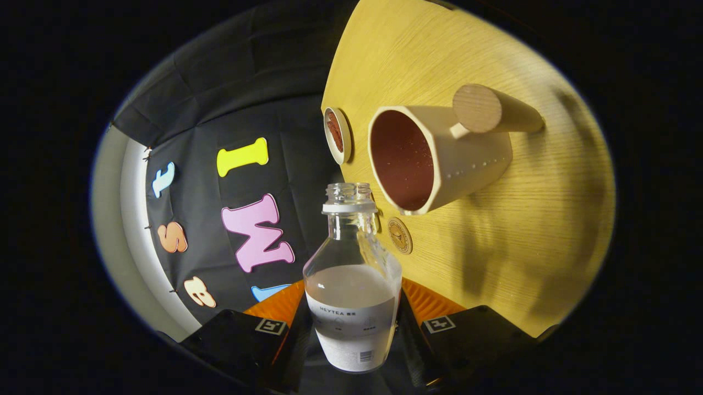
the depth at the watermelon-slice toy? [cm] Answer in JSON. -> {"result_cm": null}
